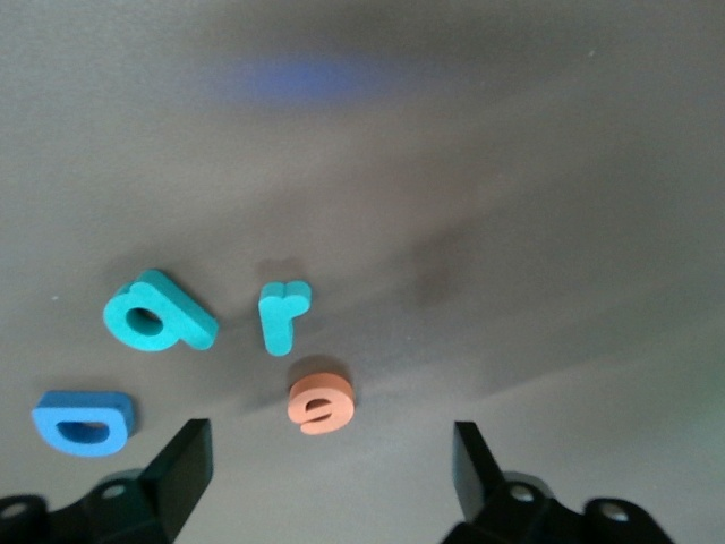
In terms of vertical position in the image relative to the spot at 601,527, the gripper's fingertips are further up.
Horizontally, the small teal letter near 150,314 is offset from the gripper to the left.
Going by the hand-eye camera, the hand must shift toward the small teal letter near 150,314 up.
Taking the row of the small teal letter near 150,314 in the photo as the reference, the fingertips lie below it.
